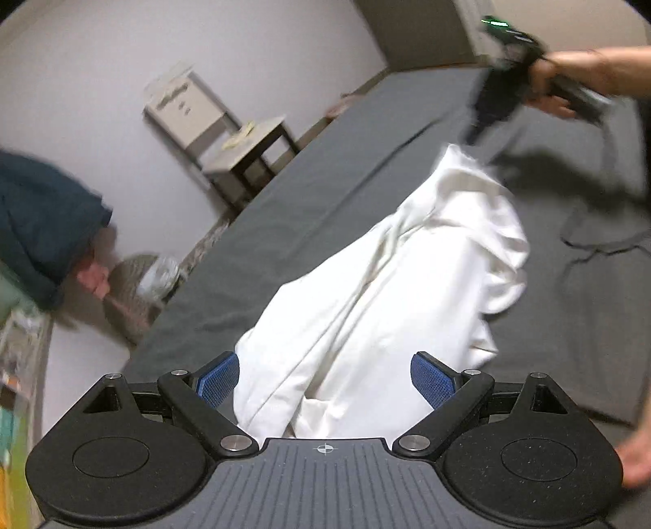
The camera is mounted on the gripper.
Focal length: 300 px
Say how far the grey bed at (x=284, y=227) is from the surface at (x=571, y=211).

45.6 centimetres.

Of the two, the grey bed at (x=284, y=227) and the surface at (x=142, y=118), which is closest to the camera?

The grey bed at (x=284, y=227).

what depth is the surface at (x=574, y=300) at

24.2 centimetres.

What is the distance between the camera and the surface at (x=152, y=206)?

151.9 centimetres.

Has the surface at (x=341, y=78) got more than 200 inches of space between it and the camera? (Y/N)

N.

